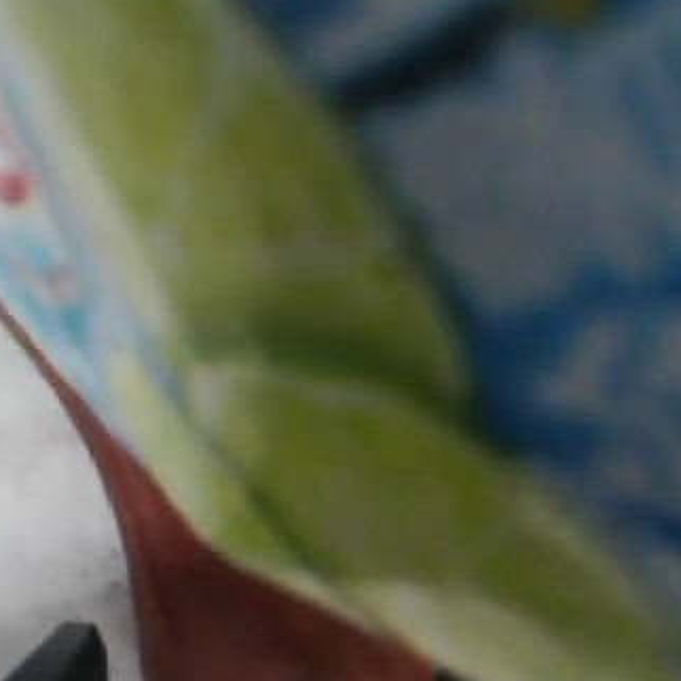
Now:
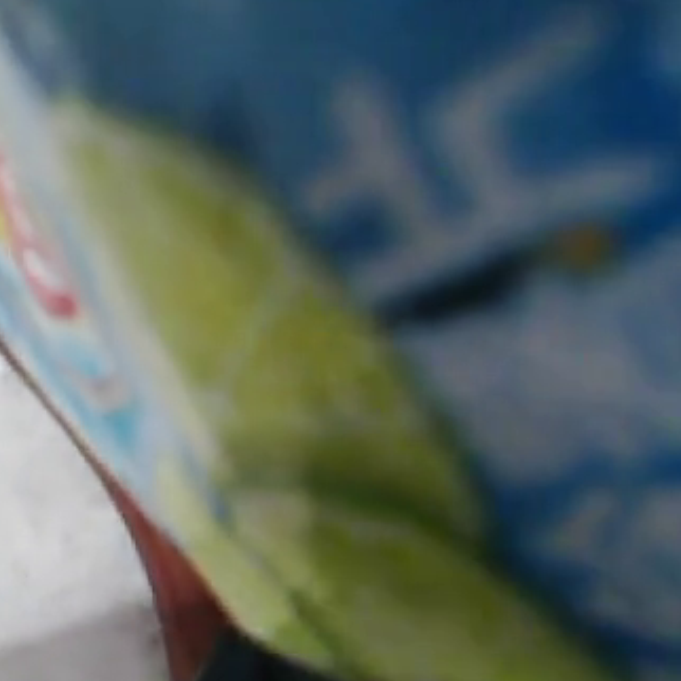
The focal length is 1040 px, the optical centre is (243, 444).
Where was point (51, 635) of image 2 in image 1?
[2, 577]
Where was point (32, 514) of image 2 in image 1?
out of view
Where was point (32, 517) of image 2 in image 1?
out of view
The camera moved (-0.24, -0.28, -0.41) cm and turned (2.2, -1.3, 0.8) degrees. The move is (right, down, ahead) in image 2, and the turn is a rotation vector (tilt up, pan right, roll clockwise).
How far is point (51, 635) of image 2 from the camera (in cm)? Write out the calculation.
Same point in image 1: (2, 577)
Lens distortion: small
Corrected for the turn = (2, 577) rotated by (-2.2, 1.3, -0.8) degrees = (28, 620)
Shift in x = 28 − 51 = -23 px
Pixels from centre = 28 − 243 = -215 px
Depth = (focal length × move right − pixels from centre × move ahead) / shift = (1040 × (-0.24) − (-215) × (-0.41)) / (-23) = (-249.6 − 88.15) / (-23) = -337.75 / (-23) = 14.7 cm
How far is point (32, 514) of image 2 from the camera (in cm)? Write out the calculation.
Same point in image 1: out of view, so can't triangulate
Estimated depth ≈ 13.9 cm
